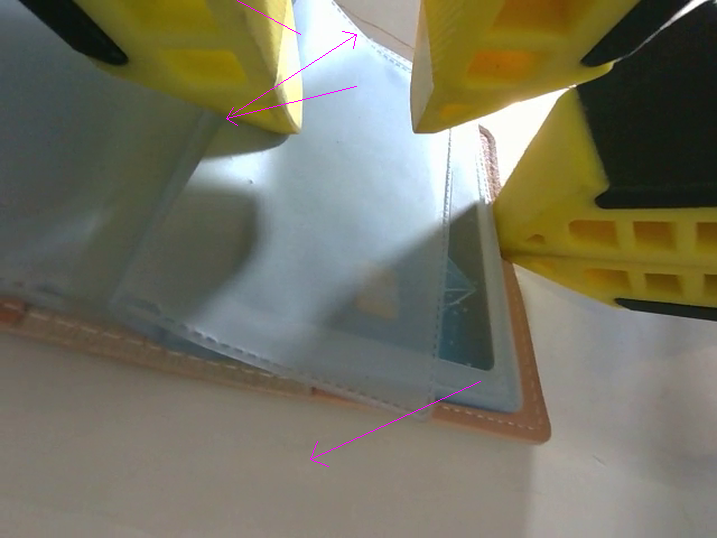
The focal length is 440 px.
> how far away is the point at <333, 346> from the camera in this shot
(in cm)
It's 7.3 cm away.
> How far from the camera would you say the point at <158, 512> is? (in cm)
About 5.9 cm.
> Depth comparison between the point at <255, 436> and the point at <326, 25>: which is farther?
The farther one is the point at <326, 25>.
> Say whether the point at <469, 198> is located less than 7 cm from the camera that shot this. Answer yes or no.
No.
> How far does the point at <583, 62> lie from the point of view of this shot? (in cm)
I'd say 6.3 cm.
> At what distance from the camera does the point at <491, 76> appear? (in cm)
Somewhere near 7.1 cm.
